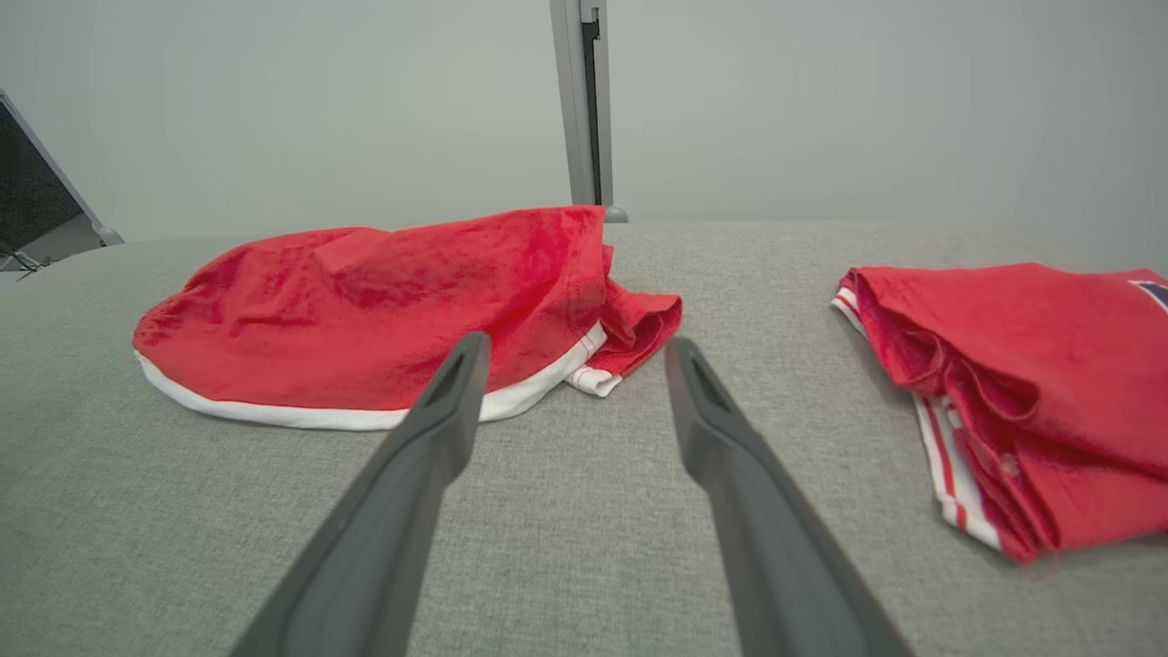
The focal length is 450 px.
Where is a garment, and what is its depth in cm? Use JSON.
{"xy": [302, 338], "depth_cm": 25.7}
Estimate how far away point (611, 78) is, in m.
0.568
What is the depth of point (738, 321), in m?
0.265
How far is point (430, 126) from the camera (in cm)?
63.9
